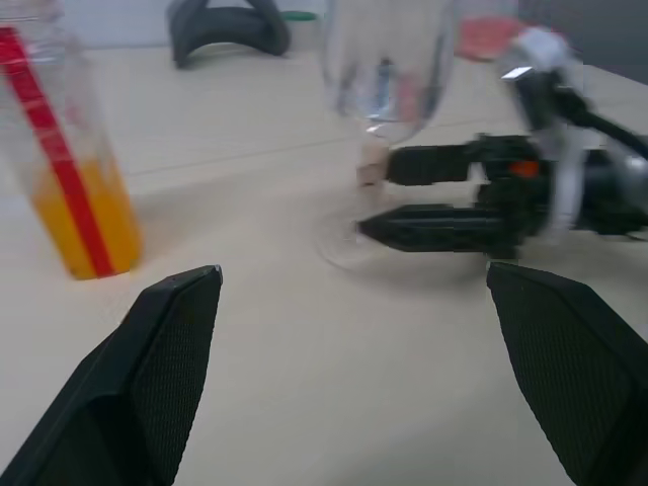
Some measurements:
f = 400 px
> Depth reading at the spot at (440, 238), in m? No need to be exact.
It's 0.21 meters away.
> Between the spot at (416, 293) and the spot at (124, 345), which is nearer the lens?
The spot at (124, 345) is nearer.
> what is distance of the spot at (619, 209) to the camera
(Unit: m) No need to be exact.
It's 0.21 meters away.
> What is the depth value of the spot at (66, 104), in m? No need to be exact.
Depth: 0.18 meters.
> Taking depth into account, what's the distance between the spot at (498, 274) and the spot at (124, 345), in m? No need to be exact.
The distance is about 0.08 meters.
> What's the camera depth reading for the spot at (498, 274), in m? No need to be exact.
It's about 0.10 meters away.
